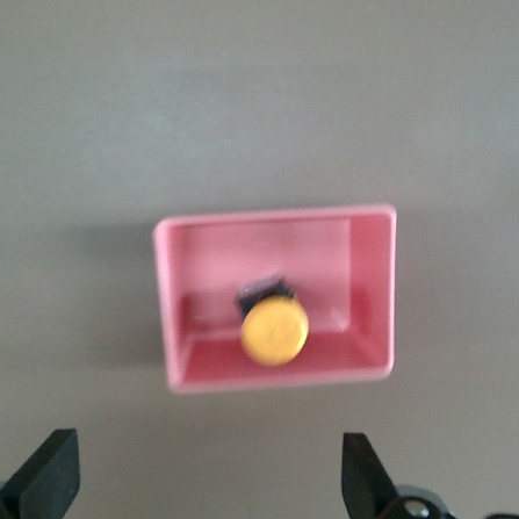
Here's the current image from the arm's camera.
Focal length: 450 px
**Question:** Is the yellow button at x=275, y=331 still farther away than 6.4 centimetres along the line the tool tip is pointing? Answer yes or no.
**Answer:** yes

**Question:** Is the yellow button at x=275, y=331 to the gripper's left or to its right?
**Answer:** right

